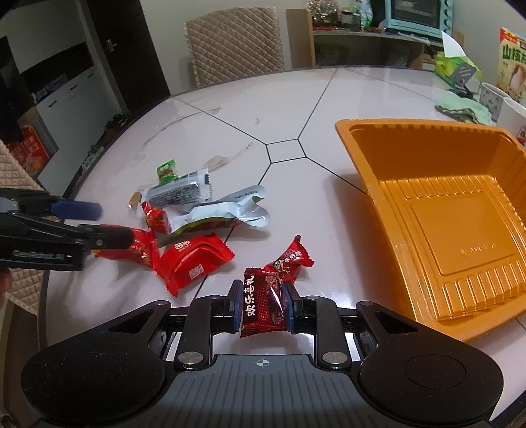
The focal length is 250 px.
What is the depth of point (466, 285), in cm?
15.9
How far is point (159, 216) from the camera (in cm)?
22.4
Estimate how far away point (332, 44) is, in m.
1.090
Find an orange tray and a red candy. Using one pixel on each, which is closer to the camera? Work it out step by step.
Orange tray: at (446, 186), depth: about 22.9 cm
Red candy: at (189, 260), depth: about 19.5 cm
Comparison: 19.5 < 22.9
Closer to the camera: red candy
